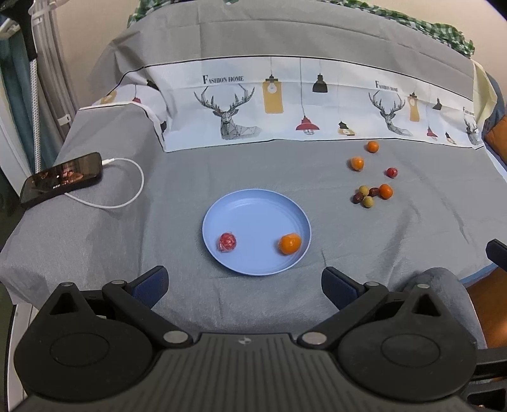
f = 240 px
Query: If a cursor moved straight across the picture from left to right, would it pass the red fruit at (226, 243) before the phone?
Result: No
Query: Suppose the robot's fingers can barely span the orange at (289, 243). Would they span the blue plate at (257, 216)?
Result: No
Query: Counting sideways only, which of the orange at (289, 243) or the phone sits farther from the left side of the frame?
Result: The orange
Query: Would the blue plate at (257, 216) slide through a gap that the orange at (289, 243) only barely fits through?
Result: No
